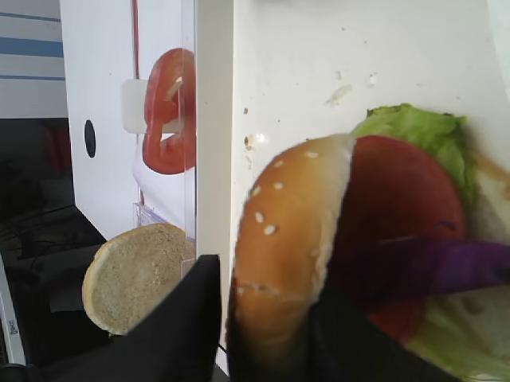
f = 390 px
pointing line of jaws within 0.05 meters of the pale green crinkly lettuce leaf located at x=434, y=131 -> no
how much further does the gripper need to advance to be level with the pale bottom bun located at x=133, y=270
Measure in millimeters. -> 153 millimeters
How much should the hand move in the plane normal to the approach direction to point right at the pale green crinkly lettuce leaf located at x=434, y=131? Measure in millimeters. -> right: 63 millimeters, up: 39 millimeters
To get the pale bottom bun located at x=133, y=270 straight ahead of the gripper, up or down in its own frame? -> down
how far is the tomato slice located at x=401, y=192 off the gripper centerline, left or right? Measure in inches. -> right: 1.9 inches
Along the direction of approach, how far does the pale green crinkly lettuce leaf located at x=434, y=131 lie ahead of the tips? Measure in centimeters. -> 3.6 centimeters
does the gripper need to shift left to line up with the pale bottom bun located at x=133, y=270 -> yes
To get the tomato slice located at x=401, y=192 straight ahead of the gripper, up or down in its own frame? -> up
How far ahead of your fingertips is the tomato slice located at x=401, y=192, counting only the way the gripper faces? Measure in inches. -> 0.9 inches
